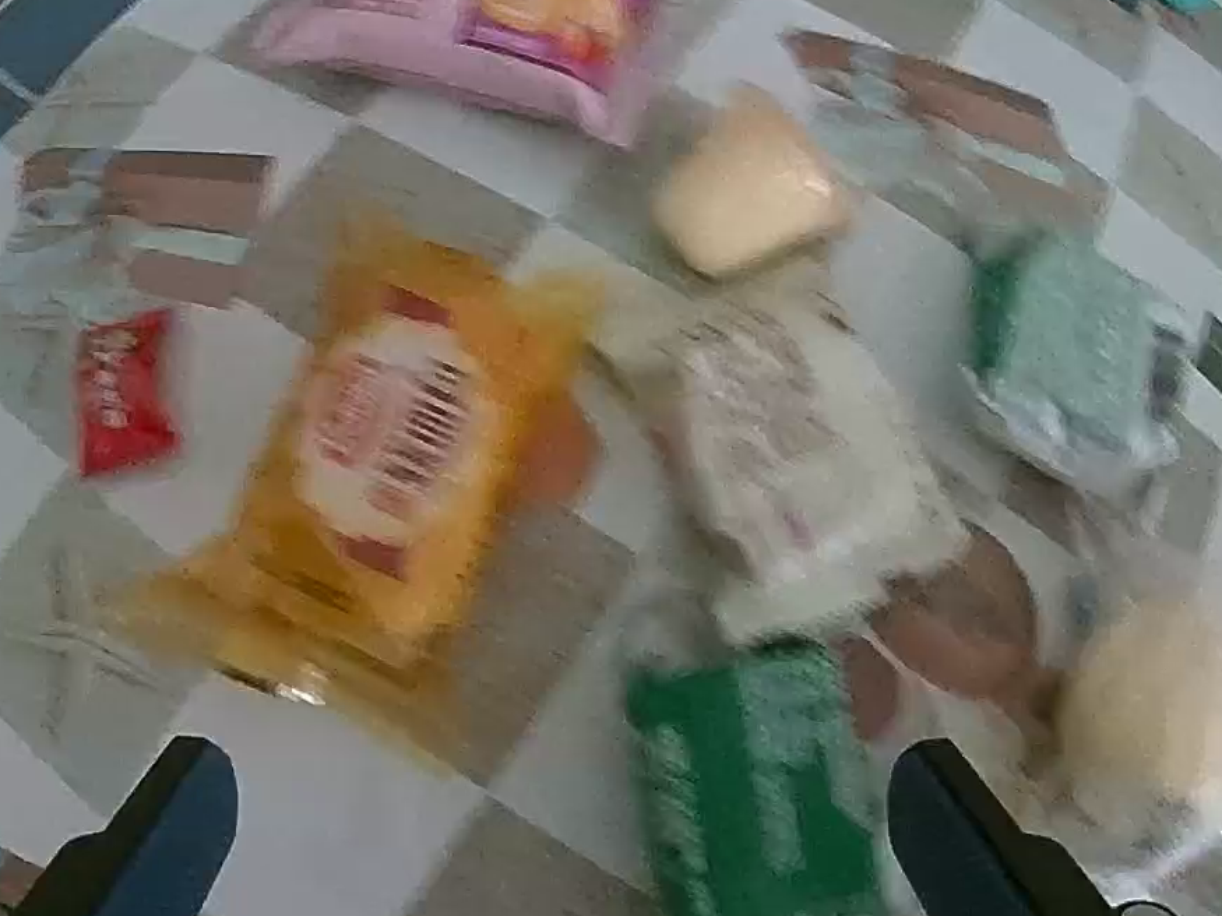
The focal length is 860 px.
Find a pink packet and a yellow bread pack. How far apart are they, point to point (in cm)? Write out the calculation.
Pink packet: pixel (502, 27), depth ≈ 18.8 cm
Yellow bread pack: pixel (377, 488), depth ≈ 14.9 cm
Gap in the image plane ≈ 11.7 cm
Depth gap = 18.8 - 14.9 = 3.9 cm
Straight-line distance = √(gap in the image plane² + depth gap²) = √(11.7² + 3.9²) = 12.3 cm
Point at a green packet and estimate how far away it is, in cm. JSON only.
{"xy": [750, 771], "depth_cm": 15.0}
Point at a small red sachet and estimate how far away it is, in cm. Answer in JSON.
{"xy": [129, 425], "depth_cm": 18.5}
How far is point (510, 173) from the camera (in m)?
0.21
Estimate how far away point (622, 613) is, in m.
0.18
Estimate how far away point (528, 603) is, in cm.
18.3
